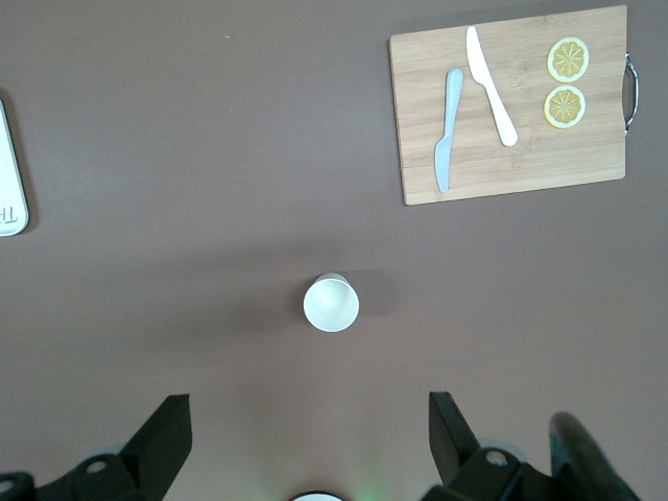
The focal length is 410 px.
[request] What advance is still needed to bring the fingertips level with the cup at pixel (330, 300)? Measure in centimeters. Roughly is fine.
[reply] 40
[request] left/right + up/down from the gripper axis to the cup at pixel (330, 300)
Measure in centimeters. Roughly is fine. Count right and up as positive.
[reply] 1, -5
